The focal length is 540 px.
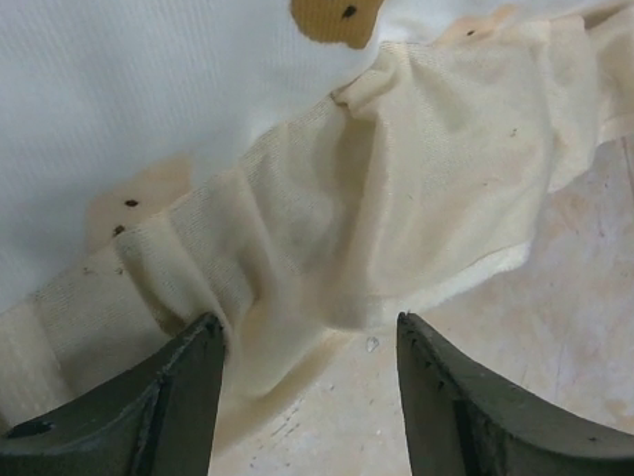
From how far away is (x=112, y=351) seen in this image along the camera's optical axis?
125 millimetres

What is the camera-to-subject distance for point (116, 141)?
112 millimetres

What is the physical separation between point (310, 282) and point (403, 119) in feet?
0.183

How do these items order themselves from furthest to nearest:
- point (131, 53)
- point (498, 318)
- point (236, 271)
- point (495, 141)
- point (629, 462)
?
point (498, 318), point (495, 141), point (236, 271), point (131, 53), point (629, 462)

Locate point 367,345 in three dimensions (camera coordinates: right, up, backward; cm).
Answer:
(3.0, -6.4, -31.8)

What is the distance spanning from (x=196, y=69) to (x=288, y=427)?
8.86 inches

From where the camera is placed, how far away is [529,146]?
7.63 inches

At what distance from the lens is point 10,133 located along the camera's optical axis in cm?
10.2

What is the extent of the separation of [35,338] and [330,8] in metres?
0.103

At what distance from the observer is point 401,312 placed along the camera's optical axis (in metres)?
0.151

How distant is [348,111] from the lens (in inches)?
6.48

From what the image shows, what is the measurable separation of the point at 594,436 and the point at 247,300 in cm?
9.7

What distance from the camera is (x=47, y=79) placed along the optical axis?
0.326ft

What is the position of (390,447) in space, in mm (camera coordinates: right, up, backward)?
(44, -126, -320)

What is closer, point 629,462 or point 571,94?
point 629,462

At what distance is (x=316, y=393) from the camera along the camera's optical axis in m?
0.300

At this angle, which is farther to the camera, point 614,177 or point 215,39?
point 614,177

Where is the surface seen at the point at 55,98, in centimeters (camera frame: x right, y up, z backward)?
(-5.0, 2.6, -10.2)

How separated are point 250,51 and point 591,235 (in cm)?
38.0

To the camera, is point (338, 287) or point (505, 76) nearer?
point (338, 287)

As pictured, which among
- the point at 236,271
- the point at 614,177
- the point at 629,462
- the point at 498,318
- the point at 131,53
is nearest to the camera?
the point at 629,462

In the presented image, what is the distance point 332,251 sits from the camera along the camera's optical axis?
0.158 m
